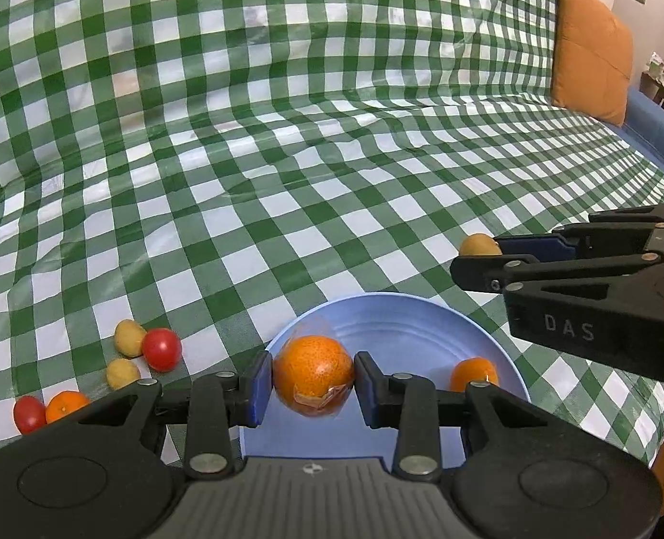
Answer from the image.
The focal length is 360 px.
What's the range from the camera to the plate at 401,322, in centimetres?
26.8 centimetres

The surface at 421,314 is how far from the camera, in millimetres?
267 millimetres

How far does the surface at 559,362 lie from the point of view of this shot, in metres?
0.267 metres

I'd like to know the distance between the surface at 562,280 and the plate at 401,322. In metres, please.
0.169 metres

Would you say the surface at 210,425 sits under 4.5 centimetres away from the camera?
no

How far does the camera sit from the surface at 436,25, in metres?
0.517 metres

